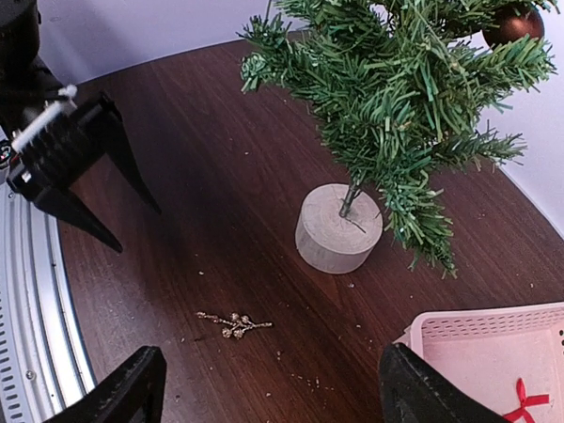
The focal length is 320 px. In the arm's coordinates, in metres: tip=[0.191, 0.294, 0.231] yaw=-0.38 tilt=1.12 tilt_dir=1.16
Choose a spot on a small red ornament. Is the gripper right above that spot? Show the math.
Small red ornament: pixel (517, 21)
Spot straight below the gripper: (258, 403)
Gap right in the image ≈ 0.141 m
Gap up in the image ≈ 0.139 m
Image right, in the arm's axes = (cos(yaw), sin(yaw)) = (cos(-0.38), sin(-0.38)) = (0.929, -0.371)
Image up, in the arm's axes = (-sin(yaw), cos(yaw)) = (0.371, 0.929)
Move = gap right × image right + gap up × image up = 0.141 × (0.929, -0.371) + 0.139 × (0.371, 0.929) = (0.183, 0.077) m
Goal = tip + move = (0.191, 0.294) + (0.183, 0.077) = (0.374, 0.371) m
Distance to move = √(0.183² + 0.077²) = 0.199 m
Lined up (within 0.02 m)? 0.199 ≥ 0.02, so no
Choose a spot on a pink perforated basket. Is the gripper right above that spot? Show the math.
Pink perforated basket: pixel (487, 348)
Spot straight below the gripper: (258, 403)
Gap right in the image ≈ 0.271 m
Gap up in the image ≈ 0.028 m
Image right, in the arm's axes = (cos(yaw), sin(yaw)) = (cos(-0.38), sin(-0.38)) = (0.929, -0.371)
Image up, in the arm's axes = (-sin(yaw), cos(yaw)) = (0.371, 0.929)
Move = gap right × image right + gap up × image up = 0.271 × (0.929, -0.371) + 0.028 × (0.371, 0.929) = (0.262, -0.075) m
Goal = tip + move = (0.191, 0.294) + (0.262, -0.075) = (0.453, 0.219) m
Distance to move = √(0.262² + (-0.075)²) = 0.273 m
Lined up (within 0.02 m)? 0.273 ≥ 0.02, so no
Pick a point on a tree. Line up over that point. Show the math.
Tree: pixel (393, 80)
Spot straight below the gripper: (258, 403)
Gap right in the image ≈ 0.054 m
Gap up in the image ≈ 0.105 m
Image right, in the arm's axes = (cos(yaw), sin(yaw)) = (cos(-0.38), sin(-0.38)) = (0.929, -0.371)
Image up, in the arm's axes = (-sin(yaw), cos(yaw)) = (0.371, 0.929)
Move = gap right × image right + gap up × image up = 0.054 × (0.929, -0.371) + 0.105 × (0.371, 0.929) = (0.089, 0.078) m
Goal = tip + move = (0.191, 0.294) + (0.089, 0.078) = (0.280, 0.372) m
Distance to move = √(0.089² + 0.078²) = 0.118 m
Lined up before moving (within 0.02 m)? 0.118 ≥ 0.02, so no
